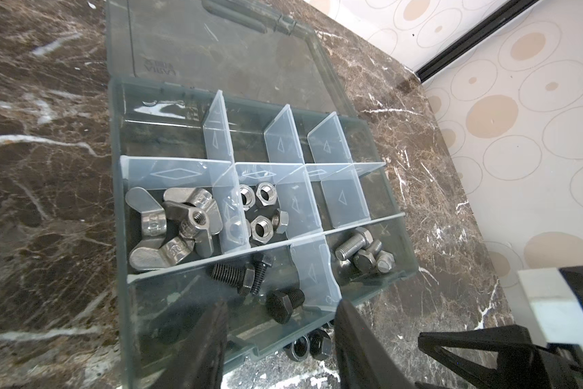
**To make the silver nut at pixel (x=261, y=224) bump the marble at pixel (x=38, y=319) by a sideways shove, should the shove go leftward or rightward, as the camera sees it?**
leftward

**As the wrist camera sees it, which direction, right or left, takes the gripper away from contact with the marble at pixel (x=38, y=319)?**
right

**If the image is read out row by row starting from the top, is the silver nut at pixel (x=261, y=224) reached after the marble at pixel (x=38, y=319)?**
no

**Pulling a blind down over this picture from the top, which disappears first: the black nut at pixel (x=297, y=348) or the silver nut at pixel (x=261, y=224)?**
the silver nut

